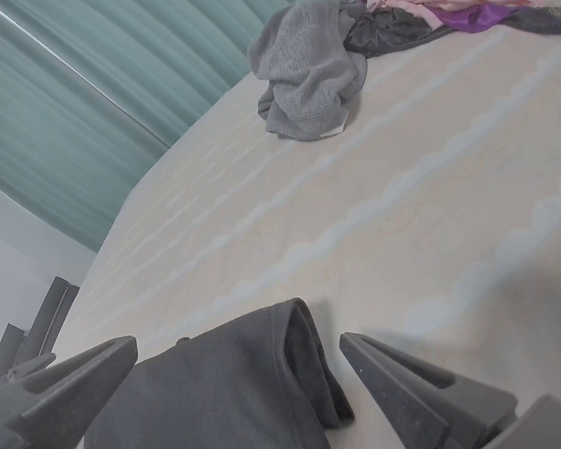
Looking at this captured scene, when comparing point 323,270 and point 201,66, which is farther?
point 201,66

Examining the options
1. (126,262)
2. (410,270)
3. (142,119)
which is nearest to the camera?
(410,270)

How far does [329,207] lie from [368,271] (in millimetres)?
62

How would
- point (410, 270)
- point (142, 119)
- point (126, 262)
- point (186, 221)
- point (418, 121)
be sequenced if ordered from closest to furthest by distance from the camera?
point (410, 270)
point (418, 121)
point (186, 221)
point (126, 262)
point (142, 119)

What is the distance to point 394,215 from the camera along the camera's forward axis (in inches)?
5.40

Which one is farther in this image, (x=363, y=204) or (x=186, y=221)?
(x=186, y=221)

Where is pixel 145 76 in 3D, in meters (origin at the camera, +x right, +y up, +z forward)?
(-0.784, 0.925, 1.049)

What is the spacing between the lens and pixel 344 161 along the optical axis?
19.2 centimetres

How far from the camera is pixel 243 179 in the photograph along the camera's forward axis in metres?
0.29

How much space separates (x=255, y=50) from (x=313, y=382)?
1.165 ft

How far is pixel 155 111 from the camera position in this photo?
1.21 meters

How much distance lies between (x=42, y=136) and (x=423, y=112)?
86.49 inches

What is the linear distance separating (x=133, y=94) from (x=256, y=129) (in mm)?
1313

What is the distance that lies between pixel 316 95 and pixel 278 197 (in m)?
0.10

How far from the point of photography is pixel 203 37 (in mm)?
993

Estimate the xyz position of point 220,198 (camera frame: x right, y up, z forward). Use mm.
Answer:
(-81, 36, 298)

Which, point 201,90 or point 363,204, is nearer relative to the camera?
point 363,204

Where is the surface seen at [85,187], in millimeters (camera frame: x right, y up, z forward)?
(-1637, 336, 1432)

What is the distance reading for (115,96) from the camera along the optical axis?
1067 mm

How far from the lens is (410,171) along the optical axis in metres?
0.15

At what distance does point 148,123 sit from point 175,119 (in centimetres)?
19.2

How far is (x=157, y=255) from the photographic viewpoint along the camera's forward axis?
327mm

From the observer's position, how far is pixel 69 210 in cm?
153.7
